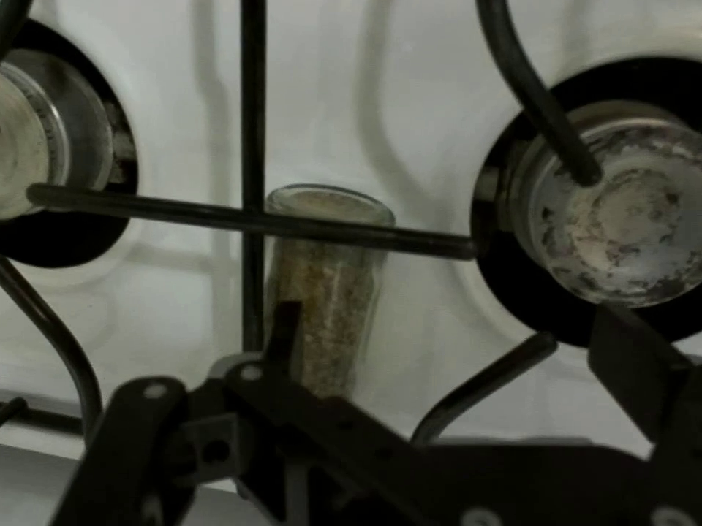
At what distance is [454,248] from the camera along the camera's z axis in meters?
0.143

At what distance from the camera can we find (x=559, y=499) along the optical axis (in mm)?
84

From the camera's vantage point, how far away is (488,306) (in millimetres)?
200

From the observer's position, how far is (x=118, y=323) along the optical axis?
0.776 feet

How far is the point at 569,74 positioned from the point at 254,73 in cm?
9.8

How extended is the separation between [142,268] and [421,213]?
0.118 meters

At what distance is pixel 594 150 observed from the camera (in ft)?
0.530

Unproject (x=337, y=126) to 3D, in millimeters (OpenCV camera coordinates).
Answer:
(-5, -48, 189)

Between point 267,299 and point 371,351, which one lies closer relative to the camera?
point 267,299

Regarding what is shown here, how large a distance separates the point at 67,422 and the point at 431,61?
21.5cm

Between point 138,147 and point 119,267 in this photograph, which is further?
point 119,267

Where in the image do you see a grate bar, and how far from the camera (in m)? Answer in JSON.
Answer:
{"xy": [194, 213], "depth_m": 0.154}

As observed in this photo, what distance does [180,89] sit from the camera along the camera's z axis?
0.637 feet

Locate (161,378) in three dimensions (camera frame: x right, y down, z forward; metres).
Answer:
(-0.039, 0.024, 0.110)

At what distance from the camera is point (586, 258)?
0.563 ft

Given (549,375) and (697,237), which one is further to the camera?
(549,375)

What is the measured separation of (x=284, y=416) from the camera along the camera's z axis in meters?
0.094

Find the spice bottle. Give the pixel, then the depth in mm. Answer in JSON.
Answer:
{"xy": [341, 299], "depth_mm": 172}

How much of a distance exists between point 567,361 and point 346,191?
10.5cm
